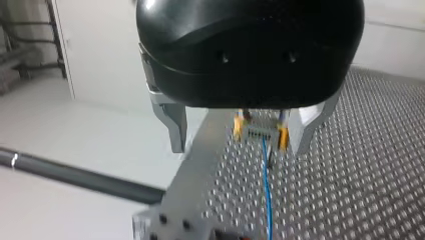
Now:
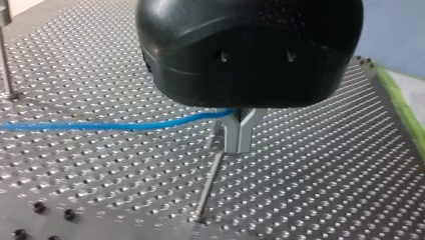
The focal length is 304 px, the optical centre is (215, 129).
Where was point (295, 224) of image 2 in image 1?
out of view
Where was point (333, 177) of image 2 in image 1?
out of view
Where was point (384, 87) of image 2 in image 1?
out of view
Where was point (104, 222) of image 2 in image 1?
out of view
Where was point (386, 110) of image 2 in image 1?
out of view
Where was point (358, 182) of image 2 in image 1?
out of view
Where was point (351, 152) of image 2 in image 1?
out of view
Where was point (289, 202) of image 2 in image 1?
out of view
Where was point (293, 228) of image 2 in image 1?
out of view
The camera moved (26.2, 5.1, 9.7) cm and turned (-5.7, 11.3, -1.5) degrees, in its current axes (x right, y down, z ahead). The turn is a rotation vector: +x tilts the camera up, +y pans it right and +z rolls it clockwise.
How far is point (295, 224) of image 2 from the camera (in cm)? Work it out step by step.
Same point in image 1: out of view, so can't triangulate
Depth ~ 36.4 cm
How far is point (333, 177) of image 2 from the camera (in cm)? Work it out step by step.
Same point in image 1: out of view, so can't triangulate
Depth ~ 44.3 cm
